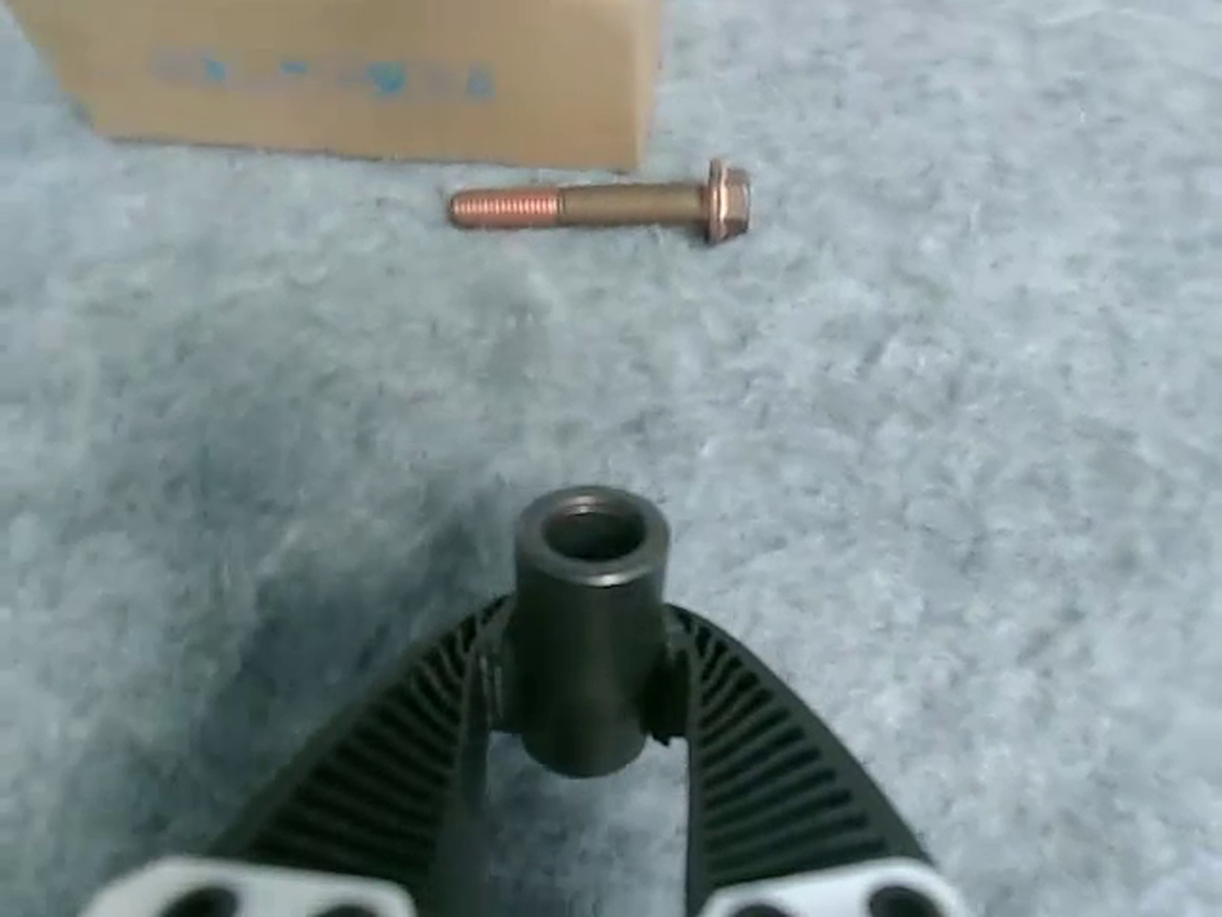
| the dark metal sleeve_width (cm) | 2 |
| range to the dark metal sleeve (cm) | 10 |
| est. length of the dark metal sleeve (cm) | 4 |
